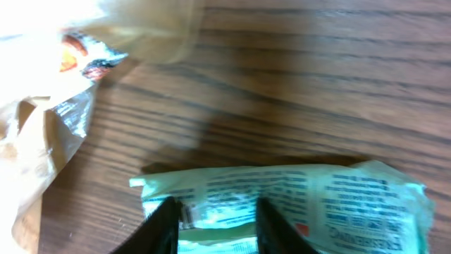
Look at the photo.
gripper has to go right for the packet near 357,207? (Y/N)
Y
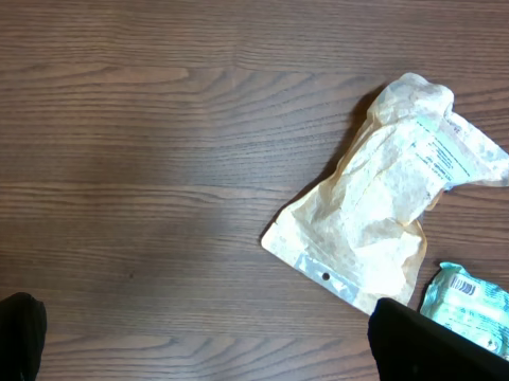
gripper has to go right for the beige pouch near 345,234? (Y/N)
Y
